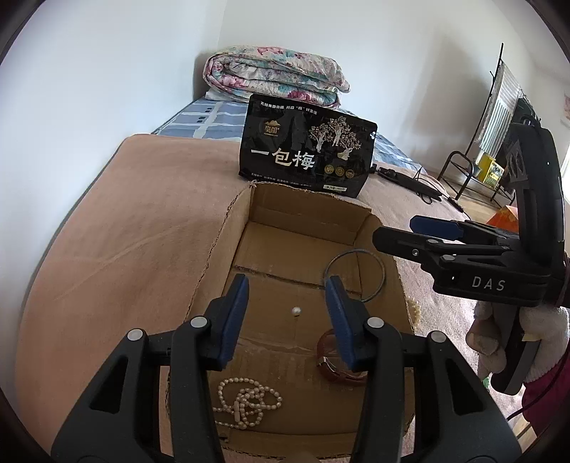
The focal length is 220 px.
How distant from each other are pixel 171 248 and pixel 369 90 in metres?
1.763

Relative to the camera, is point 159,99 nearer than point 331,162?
No

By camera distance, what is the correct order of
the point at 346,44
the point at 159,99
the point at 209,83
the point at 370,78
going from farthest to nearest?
the point at 370,78 > the point at 346,44 > the point at 209,83 > the point at 159,99

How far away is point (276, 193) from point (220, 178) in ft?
0.484

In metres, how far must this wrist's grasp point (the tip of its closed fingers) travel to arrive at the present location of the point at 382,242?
0.075

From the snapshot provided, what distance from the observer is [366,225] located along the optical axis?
274 millimetres

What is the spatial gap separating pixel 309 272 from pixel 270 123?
24.6cm

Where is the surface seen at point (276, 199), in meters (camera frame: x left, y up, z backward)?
(0.011, 0.031, -0.273)

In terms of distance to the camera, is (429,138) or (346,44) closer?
(346,44)

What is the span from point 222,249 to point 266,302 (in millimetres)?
69

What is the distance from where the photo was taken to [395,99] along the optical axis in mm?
1437

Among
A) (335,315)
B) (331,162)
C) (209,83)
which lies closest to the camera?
(335,315)

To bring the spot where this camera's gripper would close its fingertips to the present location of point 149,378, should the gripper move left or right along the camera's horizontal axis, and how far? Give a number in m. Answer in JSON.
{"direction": "left", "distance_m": 0.049}

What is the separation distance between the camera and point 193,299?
13.8cm

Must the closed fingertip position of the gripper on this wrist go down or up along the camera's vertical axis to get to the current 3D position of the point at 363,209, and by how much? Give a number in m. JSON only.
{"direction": "up", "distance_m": 0.054}

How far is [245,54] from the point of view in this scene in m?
0.769

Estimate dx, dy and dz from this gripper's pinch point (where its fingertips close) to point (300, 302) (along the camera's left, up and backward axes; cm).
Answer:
(-1.6, -4.6, -8.7)

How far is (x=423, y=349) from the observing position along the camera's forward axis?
5.8cm

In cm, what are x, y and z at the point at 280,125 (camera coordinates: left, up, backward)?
(0.9, 16.5, -34.1)

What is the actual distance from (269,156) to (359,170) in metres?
0.165

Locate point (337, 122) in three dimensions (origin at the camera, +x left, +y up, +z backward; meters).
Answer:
(-0.089, 0.175, -0.342)

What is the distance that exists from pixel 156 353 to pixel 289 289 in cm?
17.4

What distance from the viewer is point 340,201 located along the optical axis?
26.8 cm

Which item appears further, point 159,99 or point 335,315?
point 159,99

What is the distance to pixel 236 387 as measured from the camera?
13.9cm

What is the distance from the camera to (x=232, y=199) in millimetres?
328

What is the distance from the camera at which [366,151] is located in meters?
0.369
